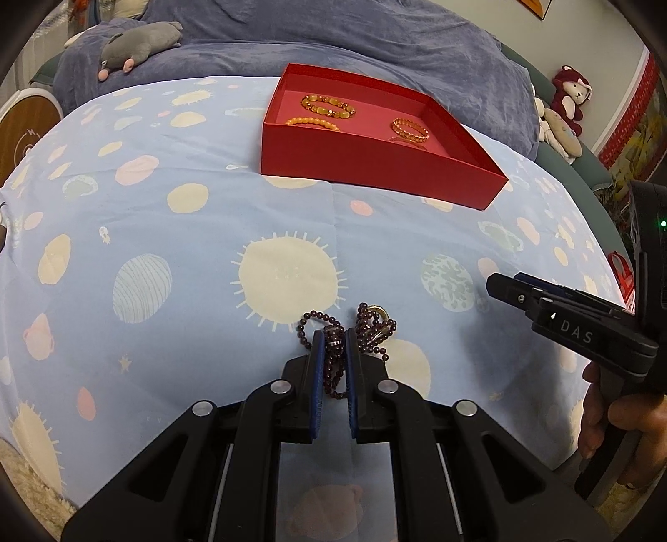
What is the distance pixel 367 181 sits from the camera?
21.2 centimetres

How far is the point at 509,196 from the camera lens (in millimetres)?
299

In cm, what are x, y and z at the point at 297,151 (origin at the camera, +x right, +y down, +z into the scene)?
(-2.8, -9.1, 18.1)

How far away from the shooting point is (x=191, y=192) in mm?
172

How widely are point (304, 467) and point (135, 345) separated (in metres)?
0.11

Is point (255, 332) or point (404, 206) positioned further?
point (404, 206)

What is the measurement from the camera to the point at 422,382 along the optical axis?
0.442 ft

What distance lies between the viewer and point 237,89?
306 mm

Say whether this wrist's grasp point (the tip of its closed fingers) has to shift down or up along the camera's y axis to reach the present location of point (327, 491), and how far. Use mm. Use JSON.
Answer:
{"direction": "down", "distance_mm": 74}

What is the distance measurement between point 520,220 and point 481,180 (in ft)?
0.39

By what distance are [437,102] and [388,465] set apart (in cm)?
44.9

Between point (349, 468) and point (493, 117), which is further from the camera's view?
point (493, 117)

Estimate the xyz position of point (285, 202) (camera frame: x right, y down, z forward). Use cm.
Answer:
(-3.6, -5.2, 18.6)

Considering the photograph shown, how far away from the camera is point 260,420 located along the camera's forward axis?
0.199 feet

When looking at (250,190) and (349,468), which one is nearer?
(349,468)

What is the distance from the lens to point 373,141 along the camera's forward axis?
0.18m

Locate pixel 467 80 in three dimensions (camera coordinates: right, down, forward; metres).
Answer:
(0.650, -0.932, 0.868)

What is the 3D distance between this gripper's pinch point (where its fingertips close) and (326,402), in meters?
0.04

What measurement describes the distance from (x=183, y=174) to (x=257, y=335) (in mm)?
155

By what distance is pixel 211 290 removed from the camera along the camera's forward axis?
0.446ft

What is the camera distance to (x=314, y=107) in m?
0.29

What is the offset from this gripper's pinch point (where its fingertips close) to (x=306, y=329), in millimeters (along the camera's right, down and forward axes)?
(-15, -3, 7)

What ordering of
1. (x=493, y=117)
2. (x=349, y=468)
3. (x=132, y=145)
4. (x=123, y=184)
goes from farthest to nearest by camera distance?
(x=493, y=117)
(x=132, y=145)
(x=123, y=184)
(x=349, y=468)

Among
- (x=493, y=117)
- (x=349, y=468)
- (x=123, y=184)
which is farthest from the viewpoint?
(x=493, y=117)

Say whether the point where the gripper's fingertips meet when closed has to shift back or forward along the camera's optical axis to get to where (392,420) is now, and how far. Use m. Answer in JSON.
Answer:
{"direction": "back", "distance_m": 0.064}

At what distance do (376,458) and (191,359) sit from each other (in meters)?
0.11

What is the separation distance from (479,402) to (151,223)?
0.841 feet
